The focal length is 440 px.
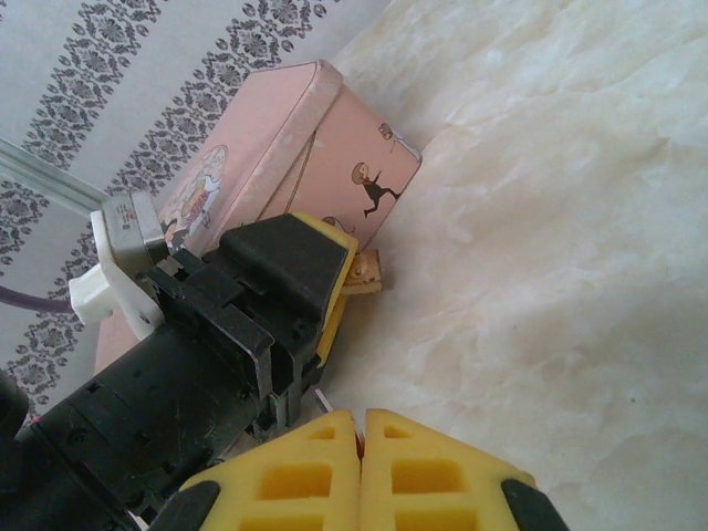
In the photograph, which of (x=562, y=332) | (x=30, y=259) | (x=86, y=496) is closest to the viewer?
(x=86, y=496)

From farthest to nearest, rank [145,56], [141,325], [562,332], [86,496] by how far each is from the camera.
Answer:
[145,56] → [141,325] → [562,332] → [86,496]

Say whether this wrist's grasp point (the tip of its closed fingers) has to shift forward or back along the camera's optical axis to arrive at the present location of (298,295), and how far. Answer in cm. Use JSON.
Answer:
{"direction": "forward", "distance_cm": 8.4}

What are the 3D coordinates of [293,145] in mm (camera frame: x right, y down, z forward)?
(-32, -66, 231)

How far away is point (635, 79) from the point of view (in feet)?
0.608

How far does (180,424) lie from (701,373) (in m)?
0.165

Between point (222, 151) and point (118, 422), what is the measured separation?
20.9cm

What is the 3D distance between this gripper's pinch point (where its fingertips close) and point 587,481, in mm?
85

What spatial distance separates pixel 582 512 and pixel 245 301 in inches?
5.15

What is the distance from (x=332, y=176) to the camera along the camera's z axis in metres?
0.248

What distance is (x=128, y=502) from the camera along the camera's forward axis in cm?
13.8

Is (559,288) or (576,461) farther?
(559,288)

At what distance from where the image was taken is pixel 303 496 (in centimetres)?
7.3

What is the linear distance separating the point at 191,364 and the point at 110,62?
1.852 ft

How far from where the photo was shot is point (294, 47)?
52.0 centimetres

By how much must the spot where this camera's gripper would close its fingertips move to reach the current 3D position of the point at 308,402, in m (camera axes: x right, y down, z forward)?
(-0.027, 0.039, 0.153)

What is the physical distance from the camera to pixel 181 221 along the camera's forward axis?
0.301m

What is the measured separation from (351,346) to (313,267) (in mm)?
73

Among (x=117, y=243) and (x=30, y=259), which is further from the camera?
(x=30, y=259)

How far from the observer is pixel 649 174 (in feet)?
0.529

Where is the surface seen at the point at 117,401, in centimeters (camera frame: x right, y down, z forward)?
(-8.3, 4.6, 15.1)

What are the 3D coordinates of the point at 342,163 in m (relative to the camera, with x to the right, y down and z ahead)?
(-0.007, -0.061, 0.249)

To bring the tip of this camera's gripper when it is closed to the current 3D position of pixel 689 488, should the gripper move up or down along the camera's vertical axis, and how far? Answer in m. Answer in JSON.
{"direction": "down", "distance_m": 0.022}

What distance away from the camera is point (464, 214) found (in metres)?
0.225

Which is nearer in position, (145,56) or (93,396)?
(93,396)

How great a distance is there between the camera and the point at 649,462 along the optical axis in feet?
0.399

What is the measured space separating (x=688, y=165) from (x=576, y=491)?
0.387 feet
